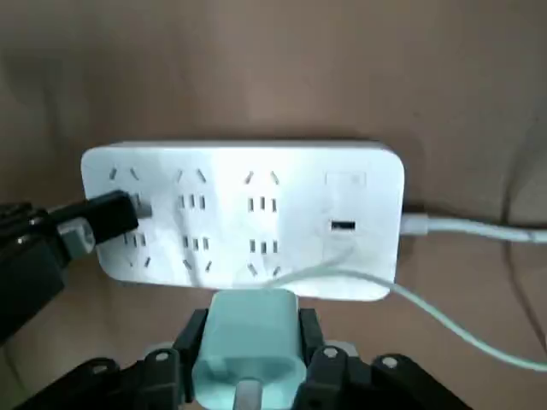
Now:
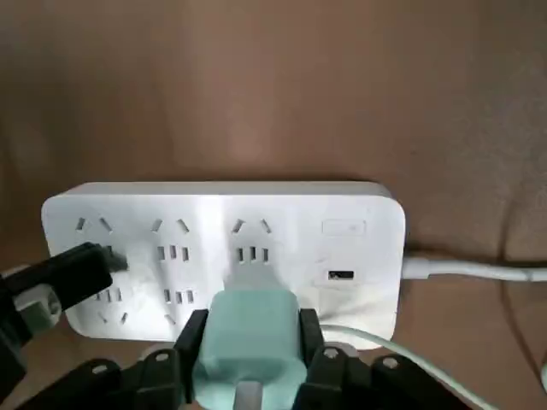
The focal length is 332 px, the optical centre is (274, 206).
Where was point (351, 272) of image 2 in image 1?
[353, 223]
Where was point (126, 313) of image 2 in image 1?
[149, 258]
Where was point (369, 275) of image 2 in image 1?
[370, 227]
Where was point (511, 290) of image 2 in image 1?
[515, 252]
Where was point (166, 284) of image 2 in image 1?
[184, 230]
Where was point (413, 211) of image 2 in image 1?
[416, 171]
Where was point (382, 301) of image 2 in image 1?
[382, 252]
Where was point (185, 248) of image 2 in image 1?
[202, 198]
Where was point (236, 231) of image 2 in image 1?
[247, 182]
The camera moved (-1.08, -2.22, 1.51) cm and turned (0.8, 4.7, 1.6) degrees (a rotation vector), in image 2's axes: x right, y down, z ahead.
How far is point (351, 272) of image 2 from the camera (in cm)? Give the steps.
Match in image 1: (353, 223)
Lens distortion: small
Corrected for the turn = (353, 223) rotated by (-0.8, -4.7, -1.6) degrees = (325, 226)
Parallax in y = 226 - 272 = -46 px
Pixels from centre = 226 - 206 = 20 px
Depth = (focal length * move down - pixels from centre * move ahead) / parallax = (332 * (-2.22) - 20 * 1.51) / (-46) = (-737.04 - 30.2) / (-46) = -767.24 / (-46) = 16.7 cm
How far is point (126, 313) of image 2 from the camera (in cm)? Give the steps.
Match in image 1: (149, 258)
Lens distortion: small
Corrected for the turn = (149, 258) rotated by (-0.8, -4.7, -1.6) degrees = (118, 269)
Parallax in y = 269 - 313 = -44 px
Pixels from centre = 269 - 206 = 63 px
Depth = (focal length * move down - pixels from centre * move ahead) / parallax = (332 * (-2.22) - 63 * 1.51) / (-44) = (-737.04 - 95.13) / (-44) = -832.17 / (-44) = 18.9 cm
